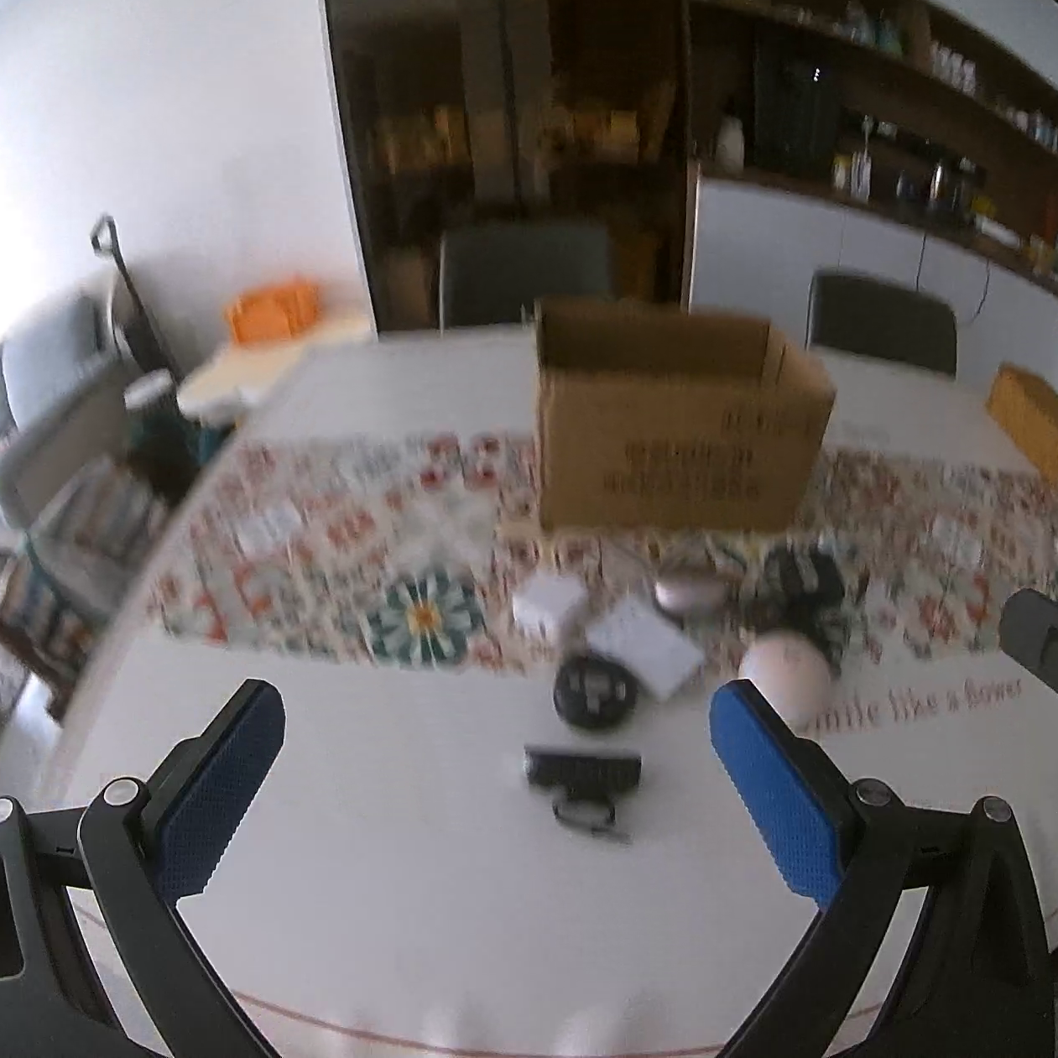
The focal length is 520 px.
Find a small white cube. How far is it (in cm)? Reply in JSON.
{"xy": [548, 604], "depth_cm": 36.0}
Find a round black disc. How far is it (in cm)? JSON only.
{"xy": [595, 690], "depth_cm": 31.2}
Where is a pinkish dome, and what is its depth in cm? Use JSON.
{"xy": [788, 671], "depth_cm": 29.6}
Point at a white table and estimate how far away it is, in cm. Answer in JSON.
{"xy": [419, 907], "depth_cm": 24.3}
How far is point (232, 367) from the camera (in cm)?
141.7
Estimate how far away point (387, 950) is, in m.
0.22
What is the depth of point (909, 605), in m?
0.35
